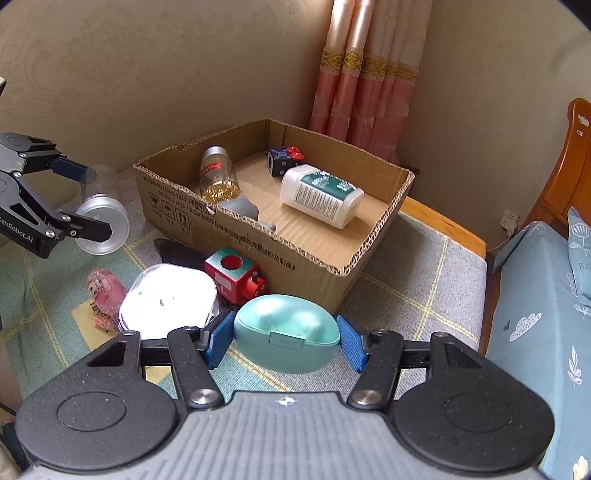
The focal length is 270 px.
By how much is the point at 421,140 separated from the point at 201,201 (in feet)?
4.184

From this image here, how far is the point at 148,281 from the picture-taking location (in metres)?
0.206

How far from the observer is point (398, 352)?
78 mm

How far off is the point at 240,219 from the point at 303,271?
0.204ft

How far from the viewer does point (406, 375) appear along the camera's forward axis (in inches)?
8.32

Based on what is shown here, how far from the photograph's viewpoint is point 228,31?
398 millimetres

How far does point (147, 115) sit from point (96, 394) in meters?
0.478

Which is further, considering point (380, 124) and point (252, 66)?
point (380, 124)

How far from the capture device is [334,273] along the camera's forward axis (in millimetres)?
185

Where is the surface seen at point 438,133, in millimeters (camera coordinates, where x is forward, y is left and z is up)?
(1072, -715, 569)

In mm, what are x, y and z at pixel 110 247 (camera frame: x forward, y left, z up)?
(205, 155, 6)

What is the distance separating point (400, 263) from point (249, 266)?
19.4cm

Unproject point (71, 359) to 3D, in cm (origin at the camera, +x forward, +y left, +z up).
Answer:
(17.5, 19.3, -9.4)

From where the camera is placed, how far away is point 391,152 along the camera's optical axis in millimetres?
1016

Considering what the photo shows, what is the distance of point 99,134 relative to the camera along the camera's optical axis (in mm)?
330

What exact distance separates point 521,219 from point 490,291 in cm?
43.8

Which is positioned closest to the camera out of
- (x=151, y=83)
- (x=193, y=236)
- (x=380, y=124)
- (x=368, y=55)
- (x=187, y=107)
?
(x=193, y=236)

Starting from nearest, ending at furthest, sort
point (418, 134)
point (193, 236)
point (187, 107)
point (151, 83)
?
point (193, 236), point (151, 83), point (187, 107), point (418, 134)

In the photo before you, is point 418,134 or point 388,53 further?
point 418,134

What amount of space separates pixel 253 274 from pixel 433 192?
4.383 ft

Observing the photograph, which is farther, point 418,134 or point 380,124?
point 418,134

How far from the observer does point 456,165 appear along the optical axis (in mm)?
1096

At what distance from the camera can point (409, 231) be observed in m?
0.365
